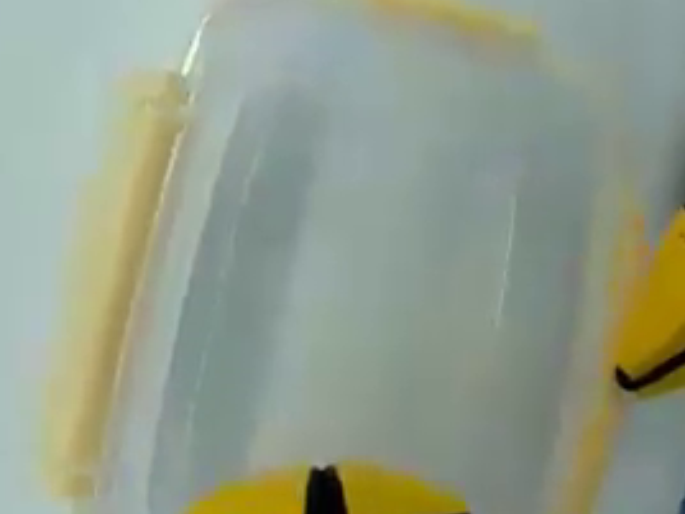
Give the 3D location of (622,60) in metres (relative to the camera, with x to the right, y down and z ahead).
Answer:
(0.148, -0.099, 0.241)

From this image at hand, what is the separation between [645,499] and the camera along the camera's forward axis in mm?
215

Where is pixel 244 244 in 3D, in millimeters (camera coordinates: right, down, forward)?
(-38, -5, 206)

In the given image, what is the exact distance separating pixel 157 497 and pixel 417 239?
0.483 feet

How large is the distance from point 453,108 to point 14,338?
0.689ft

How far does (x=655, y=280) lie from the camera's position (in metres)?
0.13

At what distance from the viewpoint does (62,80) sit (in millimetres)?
204

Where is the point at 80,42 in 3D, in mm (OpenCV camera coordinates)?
(-117, -95, 207)

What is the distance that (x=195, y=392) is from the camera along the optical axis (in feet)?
0.65

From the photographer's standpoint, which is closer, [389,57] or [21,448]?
[21,448]

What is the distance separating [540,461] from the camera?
0.692ft

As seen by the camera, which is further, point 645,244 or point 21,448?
point 645,244

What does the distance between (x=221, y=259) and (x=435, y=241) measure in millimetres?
85

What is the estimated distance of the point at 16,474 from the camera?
0.596 feet

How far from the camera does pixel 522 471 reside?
0.687 ft

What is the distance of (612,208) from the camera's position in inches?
9.01

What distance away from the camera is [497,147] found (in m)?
0.23

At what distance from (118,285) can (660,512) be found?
0.27 meters

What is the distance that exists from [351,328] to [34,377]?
0.13 meters

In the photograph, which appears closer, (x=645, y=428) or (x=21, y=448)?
(x=21, y=448)

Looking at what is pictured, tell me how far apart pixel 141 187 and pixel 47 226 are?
99 mm
